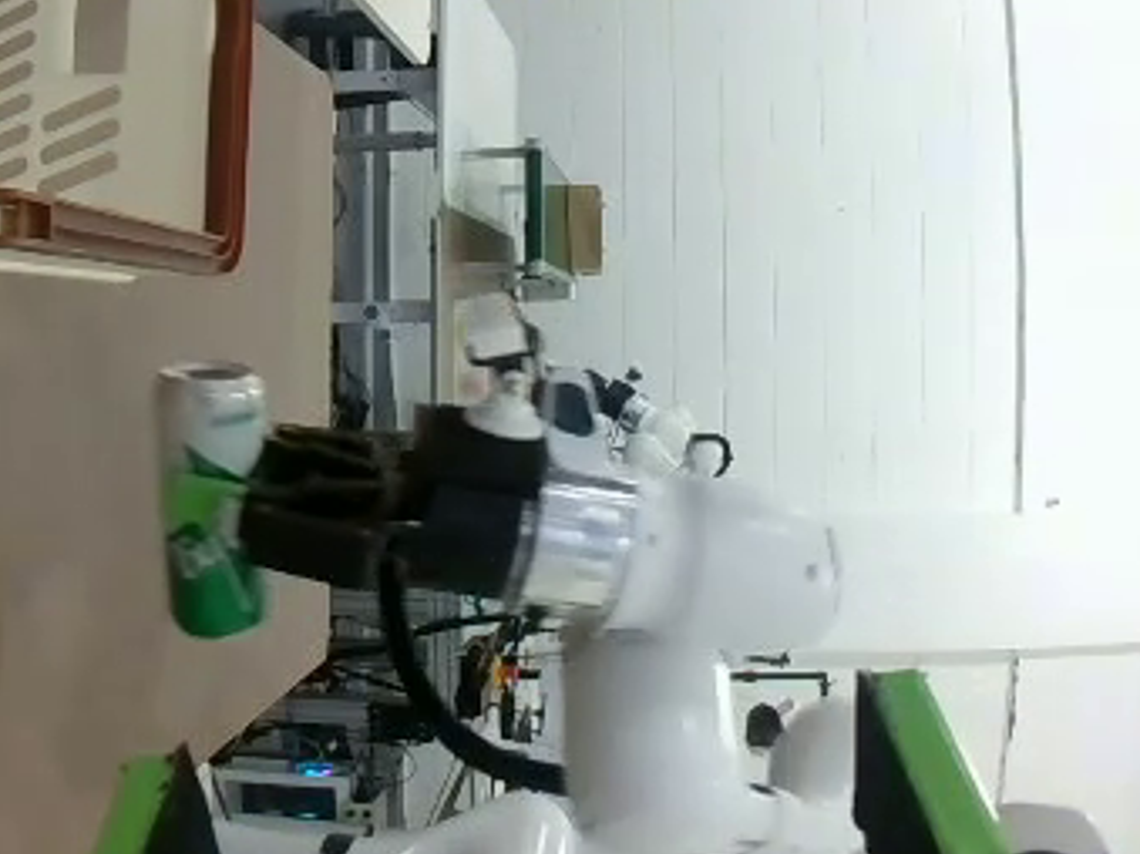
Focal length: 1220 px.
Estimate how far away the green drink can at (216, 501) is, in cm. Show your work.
Physical span ≈ 13.5 cm
Endpoints: (208, 363), (225, 632)
Span in the image = sqrt((225 - 208)^2 + (632 - 363)^2) = 270 px
Depth = focal length * physical span / span in the image = 1220 * 13.5 / 270 = 61.0 cm
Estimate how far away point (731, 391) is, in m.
4.528
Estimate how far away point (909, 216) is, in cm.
436.3
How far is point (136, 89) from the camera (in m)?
0.398
